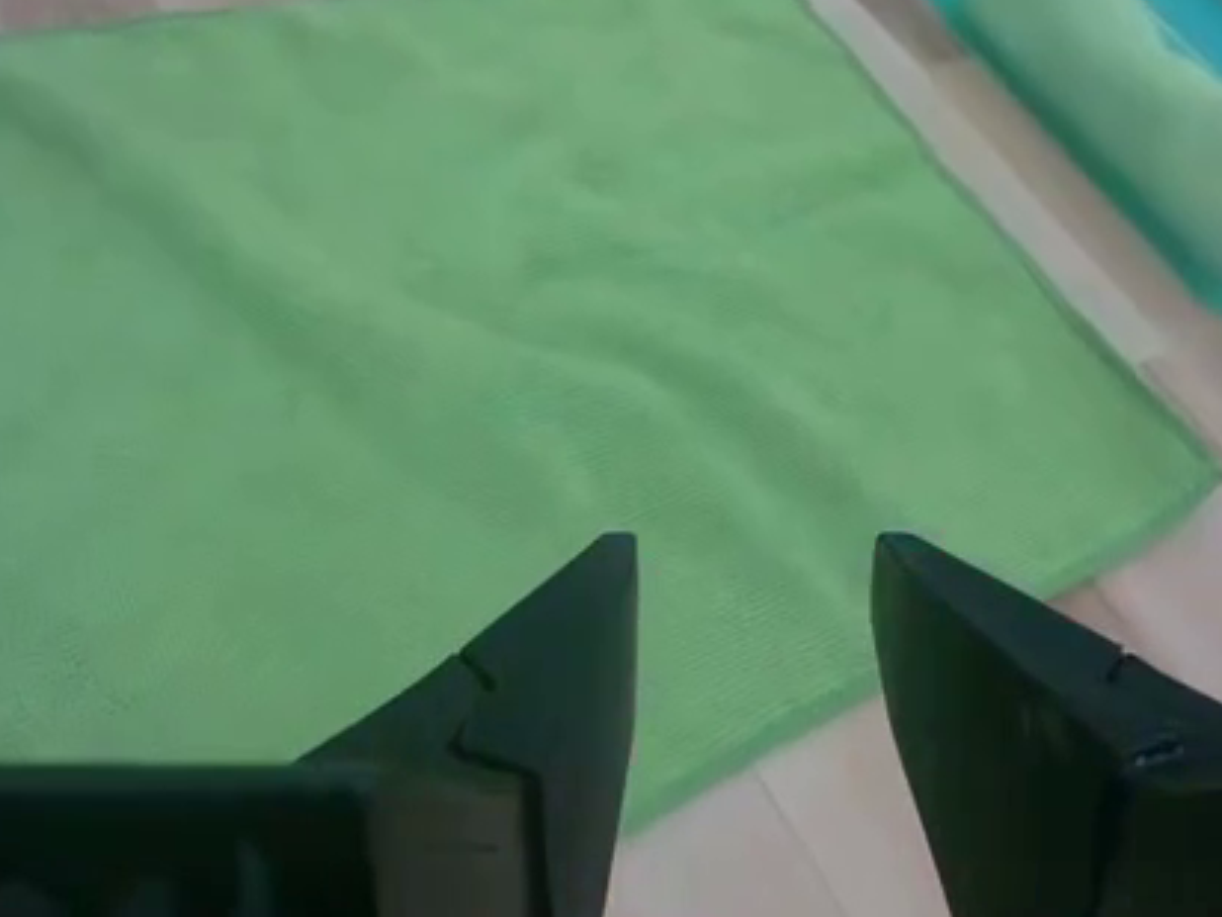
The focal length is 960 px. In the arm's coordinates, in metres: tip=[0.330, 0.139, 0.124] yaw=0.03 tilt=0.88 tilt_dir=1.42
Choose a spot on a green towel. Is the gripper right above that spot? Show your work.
Green towel: at (256, 310)
Where the gripper would land: (574, 759)
Offset right in the image ~ -0.098 m
Offset up in the image ~ 0.121 m
Image right, in the arm's axes = (cos(yaw), sin(yaw)) = (cos(0.03), sin(0.03)) = (1.000, 0.030)
Image up, in the arm's axes = (-sin(yaw), cos(yaw)) = (-0.030, 1.000)
Move = offset right * image right + offset up * image up = -0.098 * (1.000, 0.030) + 0.121 * (-0.030, 1.000) = (-0.102, 0.118) m
New position = tip + move = (0.330, 0.139) + (-0.102, 0.118) = (0.228, 0.257) m
Distance to move = sqrt((-0.102)**2 + 0.118**2) = 0.156 m
Lined up (within 0.02 m)? 0.156 >= 0.02, so no
